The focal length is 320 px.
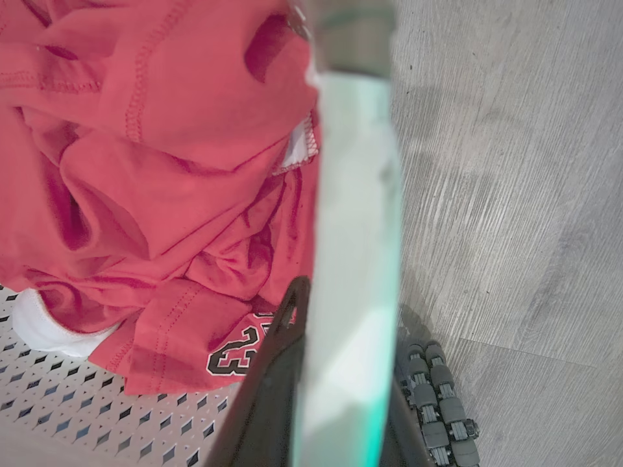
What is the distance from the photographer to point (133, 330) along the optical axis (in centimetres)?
19.0

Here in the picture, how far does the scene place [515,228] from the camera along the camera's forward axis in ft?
1.253

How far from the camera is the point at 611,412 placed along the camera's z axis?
1.314 feet

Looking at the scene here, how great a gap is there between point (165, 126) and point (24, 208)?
0.305 ft

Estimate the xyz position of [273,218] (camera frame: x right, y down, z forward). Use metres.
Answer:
(-0.022, -0.009, 0.182)

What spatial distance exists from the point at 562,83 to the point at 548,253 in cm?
19.8

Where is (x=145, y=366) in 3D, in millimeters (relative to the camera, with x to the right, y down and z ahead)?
(-87, 69, 167)

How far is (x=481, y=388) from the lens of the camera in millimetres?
424

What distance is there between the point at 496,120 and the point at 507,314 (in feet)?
0.784

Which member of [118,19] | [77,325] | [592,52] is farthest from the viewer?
[592,52]

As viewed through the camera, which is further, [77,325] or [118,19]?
[77,325]

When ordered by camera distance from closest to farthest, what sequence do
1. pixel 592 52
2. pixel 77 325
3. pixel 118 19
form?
pixel 118 19
pixel 77 325
pixel 592 52

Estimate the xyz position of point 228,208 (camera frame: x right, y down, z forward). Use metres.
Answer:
(-0.039, -0.012, 0.150)

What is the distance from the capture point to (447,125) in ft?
1.245

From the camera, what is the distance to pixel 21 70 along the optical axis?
0.116 meters

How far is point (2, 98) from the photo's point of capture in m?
0.128

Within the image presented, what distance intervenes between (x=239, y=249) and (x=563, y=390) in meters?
0.480

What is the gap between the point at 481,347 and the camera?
412 mm

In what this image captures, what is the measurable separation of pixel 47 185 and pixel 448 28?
41.0 cm

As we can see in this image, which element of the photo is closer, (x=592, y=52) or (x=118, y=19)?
(x=118, y=19)

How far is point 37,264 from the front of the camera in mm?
168

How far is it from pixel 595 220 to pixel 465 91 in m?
0.219
